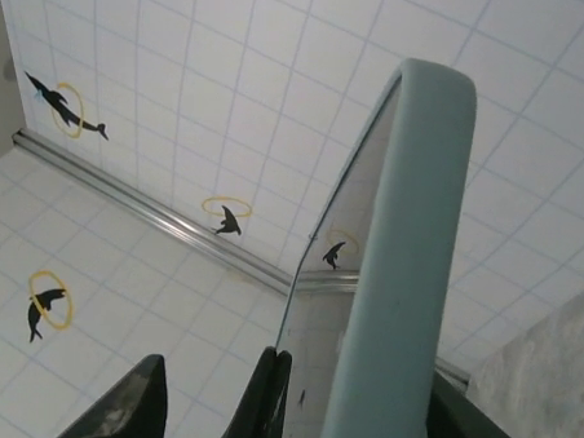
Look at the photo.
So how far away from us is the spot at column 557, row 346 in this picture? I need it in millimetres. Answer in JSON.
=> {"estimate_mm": 630}
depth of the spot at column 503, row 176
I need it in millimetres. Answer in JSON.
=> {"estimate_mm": 595}
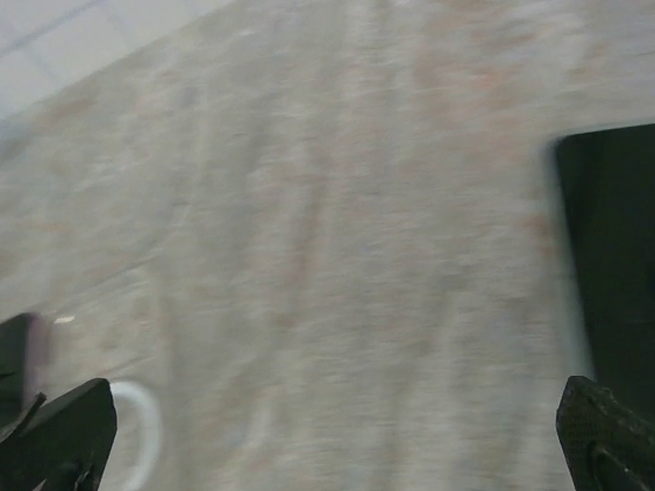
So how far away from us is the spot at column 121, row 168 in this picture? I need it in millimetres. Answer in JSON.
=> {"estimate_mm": 307}
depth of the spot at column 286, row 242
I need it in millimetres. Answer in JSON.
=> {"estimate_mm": 235}
